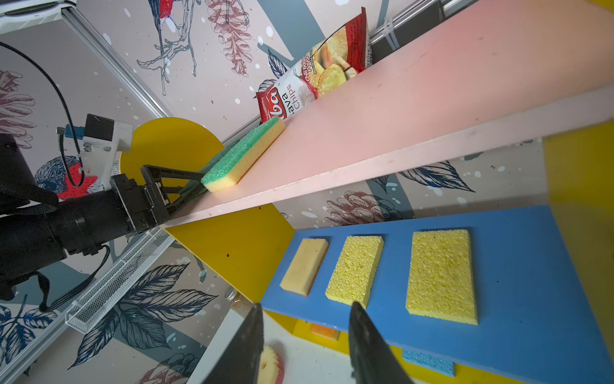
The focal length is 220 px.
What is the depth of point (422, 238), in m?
0.345
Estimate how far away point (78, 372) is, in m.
0.550
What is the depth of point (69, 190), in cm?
59.0
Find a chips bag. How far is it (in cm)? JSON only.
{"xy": [337, 59], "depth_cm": 32.2}
